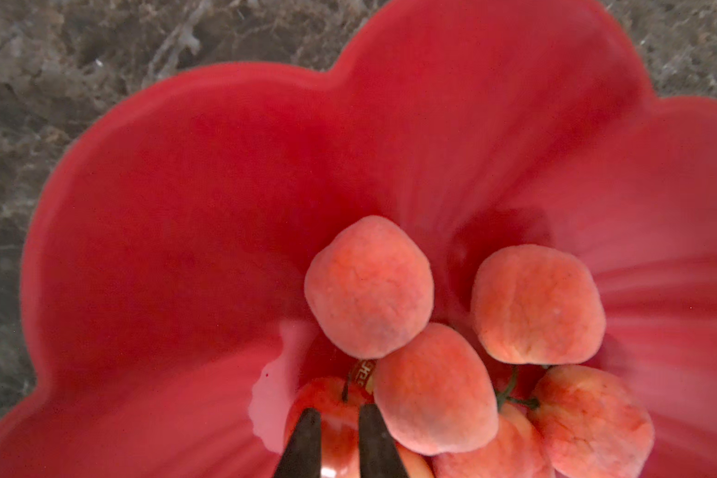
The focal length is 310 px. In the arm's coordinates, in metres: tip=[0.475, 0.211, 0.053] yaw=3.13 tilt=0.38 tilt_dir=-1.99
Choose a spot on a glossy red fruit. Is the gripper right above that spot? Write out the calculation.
Glossy red fruit: pixel (337, 450)
Spot straight below the gripper: (331, 382)
Error right in the picture ≈ 0.000 m
Error up in the picture ≈ -0.016 m
Picture right, in the arm's axes = (cos(yaw), sin(yaw)) = (cos(3.13), sin(3.13)) = (-1.000, 0.012)
Picture up, in the arm's axes = (-sin(yaw), cos(yaw)) = (-0.012, -1.000)
Move = error right × picture right + error up × picture up = 0.000 × (-1.000, 0.012) + (-0.016) × (-0.012, -1.000) = (0.000, 0.016) m
Target = tip + move = (0.475, 0.211) + (0.000, 0.016) = (0.475, 0.227) m
Length of the move = √(0.000² + 0.016²) = 0.016 m
Lined up (within 0.02 m)? 0.016 < 0.02, so yes
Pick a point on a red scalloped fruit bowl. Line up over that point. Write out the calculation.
Red scalloped fruit bowl: pixel (184, 212)
Spot straight below the gripper: (331, 382)
Error right in the picture ≈ -0.041 m
Error up in the picture ≈ 0.060 m
Picture right, in the arm's axes = (cos(yaw), sin(yaw)) = (cos(3.13), sin(3.13)) = (-1.000, 0.012)
Picture up, in the arm's axes = (-sin(yaw), cos(yaw)) = (-0.012, -1.000)
Move = error right × picture right + error up × picture up = -0.041 × (-1.000, 0.012) + 0.060 × (-0.012, -1.000) = (0.040, -0.060) m
Target = tip + move = (0.475, 0.211) + (0.040, -0.060) = (0.515, 0.151) m
Length of the move = √(0.040² + (-0.060)²) = 0.072 m
Lined up before moving (within 0.02 m)? 0.072 ≥ 0.02, so no
